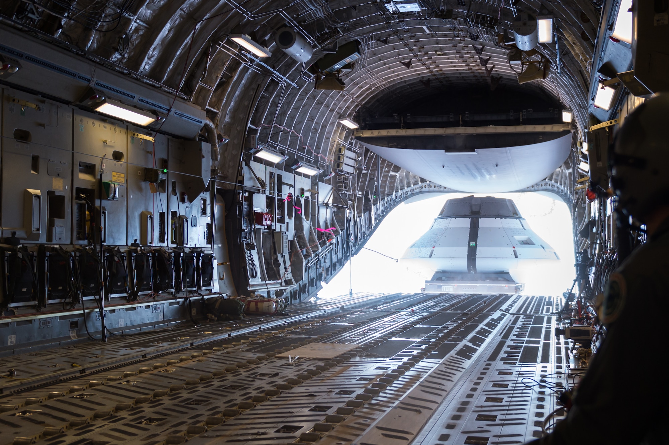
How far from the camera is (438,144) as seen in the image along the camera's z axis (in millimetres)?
19969

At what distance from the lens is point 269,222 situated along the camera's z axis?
14.6m

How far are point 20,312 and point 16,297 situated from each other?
0.30 metres

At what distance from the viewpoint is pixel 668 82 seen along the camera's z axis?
4348 mm

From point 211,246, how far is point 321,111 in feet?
24.3

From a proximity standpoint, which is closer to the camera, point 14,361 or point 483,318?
point 14,361

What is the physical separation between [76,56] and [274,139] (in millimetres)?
7457

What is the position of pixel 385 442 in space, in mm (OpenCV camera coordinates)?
(358, 1536, 3684)

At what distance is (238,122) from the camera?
13516 mm

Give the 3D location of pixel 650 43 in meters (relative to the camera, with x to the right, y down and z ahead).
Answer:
(2.59, -1.47, 4.34)

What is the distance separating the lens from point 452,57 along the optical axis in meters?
17.2

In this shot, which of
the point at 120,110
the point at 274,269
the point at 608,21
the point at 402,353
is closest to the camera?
the point at 608,21

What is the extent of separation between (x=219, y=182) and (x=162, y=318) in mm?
4054

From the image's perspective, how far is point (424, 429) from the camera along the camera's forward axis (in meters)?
4.00

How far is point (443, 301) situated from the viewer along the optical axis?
15.2 metres

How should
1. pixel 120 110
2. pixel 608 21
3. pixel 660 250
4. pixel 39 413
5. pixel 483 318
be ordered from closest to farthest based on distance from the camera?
pixel 660 250, pixel 39 413, pixel 608 21, pixel 120 110, pixel 483 318

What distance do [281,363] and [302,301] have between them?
31.4ft

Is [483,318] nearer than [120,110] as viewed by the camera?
No

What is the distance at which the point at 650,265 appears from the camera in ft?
4.03

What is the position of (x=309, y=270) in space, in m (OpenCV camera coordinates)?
(-0.80, 1.51, 16.66)

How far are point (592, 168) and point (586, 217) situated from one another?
31.2ft

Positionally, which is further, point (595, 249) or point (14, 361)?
point (595, 249)

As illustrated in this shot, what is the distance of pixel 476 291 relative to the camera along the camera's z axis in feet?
74.5
